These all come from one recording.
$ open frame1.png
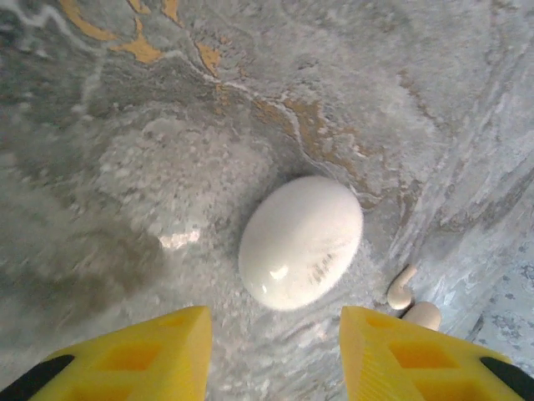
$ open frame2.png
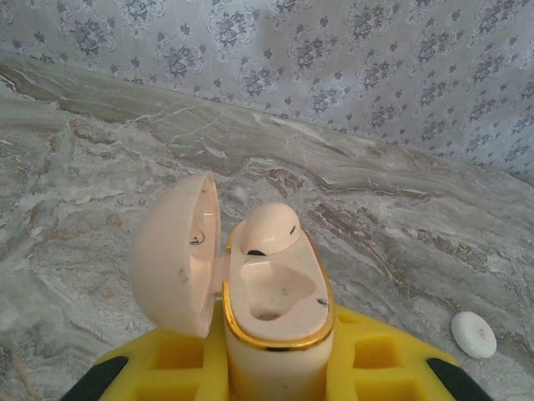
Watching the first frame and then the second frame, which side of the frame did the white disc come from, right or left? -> left
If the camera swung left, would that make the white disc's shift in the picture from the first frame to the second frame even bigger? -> yes
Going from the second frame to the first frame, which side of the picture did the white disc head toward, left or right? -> left
